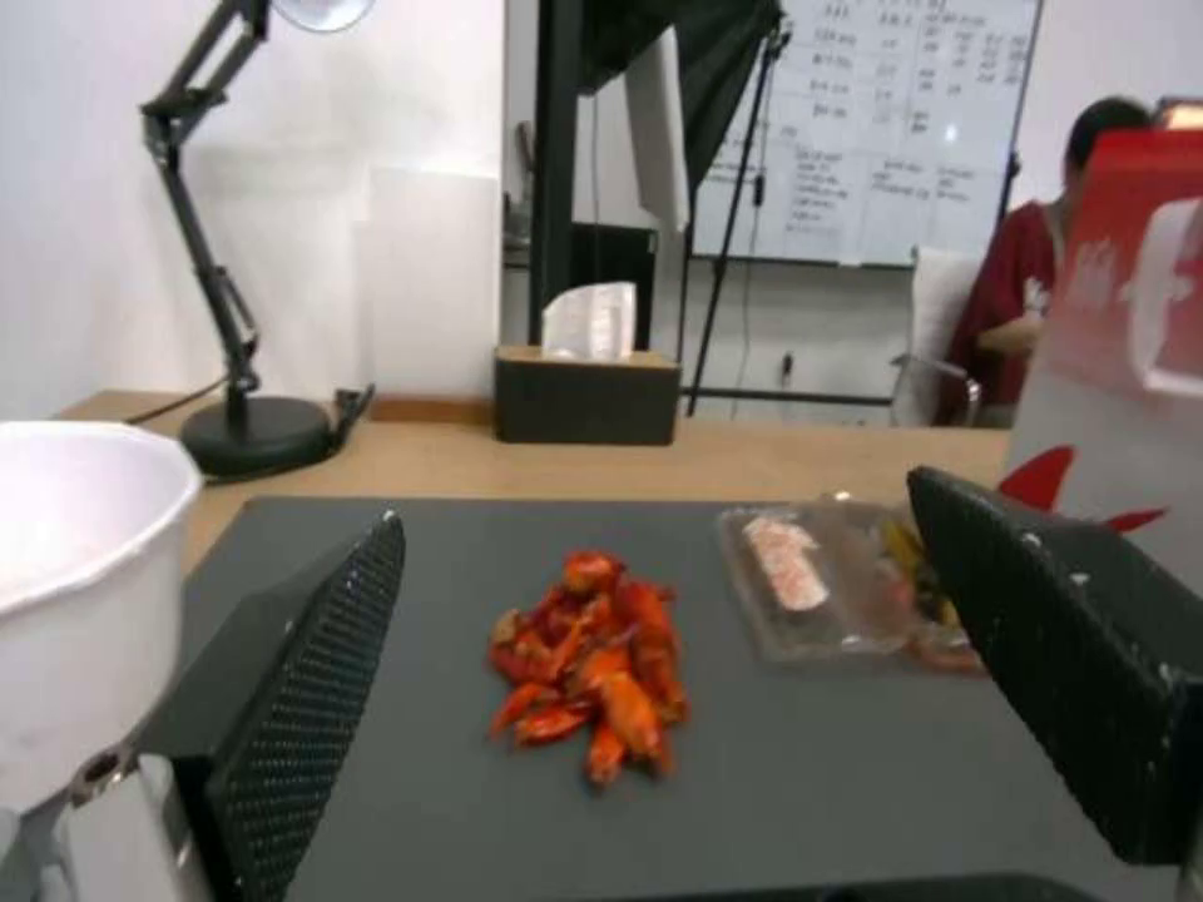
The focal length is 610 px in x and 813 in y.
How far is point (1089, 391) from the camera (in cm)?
50.1
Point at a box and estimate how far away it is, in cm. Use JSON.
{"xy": [565, 402], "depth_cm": 73.7}
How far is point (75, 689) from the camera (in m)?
0.280
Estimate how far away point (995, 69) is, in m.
2.561
